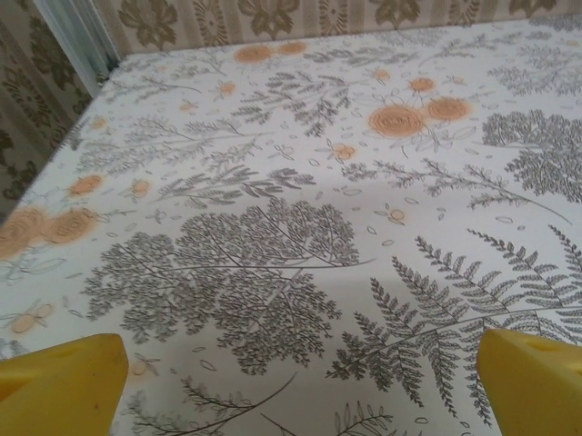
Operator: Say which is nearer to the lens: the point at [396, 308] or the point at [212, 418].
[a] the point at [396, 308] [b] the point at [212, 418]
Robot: b
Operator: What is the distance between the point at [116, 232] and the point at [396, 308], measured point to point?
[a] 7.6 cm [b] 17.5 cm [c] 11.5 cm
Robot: b
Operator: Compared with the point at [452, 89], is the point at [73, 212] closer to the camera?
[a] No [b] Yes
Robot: b
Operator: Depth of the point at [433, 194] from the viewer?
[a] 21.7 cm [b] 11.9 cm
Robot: a
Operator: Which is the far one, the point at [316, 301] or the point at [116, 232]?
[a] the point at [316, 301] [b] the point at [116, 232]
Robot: b
